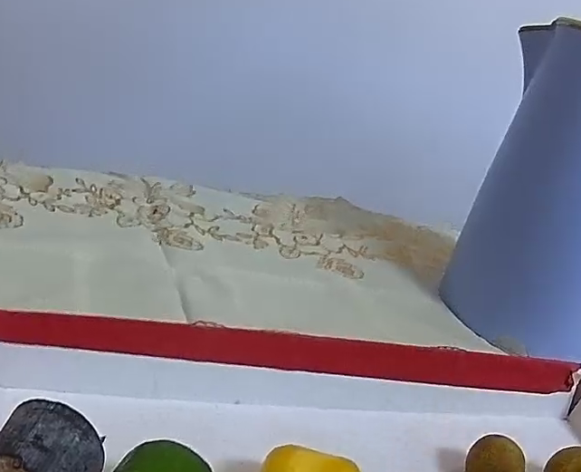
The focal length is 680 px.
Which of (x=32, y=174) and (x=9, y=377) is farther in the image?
(x=32, y=174)

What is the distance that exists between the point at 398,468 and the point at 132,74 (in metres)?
0.921

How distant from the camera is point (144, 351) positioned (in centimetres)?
26.8

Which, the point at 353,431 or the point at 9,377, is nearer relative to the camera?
the point at 9,377

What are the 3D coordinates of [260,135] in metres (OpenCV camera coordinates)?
(-0.046, -0.160, 1.072)

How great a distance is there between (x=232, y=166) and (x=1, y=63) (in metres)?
0.445

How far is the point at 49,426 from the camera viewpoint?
0.188 m

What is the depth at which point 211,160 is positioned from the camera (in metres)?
1.095

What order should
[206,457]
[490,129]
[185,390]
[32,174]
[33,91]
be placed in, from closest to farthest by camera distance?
[206,457] → [185,390] → [32,174] → [490,129] → [33,91]

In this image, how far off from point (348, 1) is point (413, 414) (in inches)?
31.59

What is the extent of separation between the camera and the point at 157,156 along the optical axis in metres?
1.103

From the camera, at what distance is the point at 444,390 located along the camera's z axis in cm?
32.2

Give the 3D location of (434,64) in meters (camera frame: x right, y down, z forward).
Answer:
(0.222, -0.263, 0.997)

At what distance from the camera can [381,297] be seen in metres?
0.461

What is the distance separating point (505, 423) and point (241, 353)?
0.151 meters

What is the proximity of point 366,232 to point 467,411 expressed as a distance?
0.265m

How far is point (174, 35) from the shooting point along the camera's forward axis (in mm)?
1038

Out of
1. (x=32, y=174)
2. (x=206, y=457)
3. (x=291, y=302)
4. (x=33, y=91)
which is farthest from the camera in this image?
(x=33, y=91)

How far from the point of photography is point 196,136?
1086 mm

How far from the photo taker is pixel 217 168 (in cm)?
109.9

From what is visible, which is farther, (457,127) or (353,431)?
(457,127)

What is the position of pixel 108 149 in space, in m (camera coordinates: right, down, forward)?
(-0.302, -0.149, 1.108)

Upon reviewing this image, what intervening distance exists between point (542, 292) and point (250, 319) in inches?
7.97
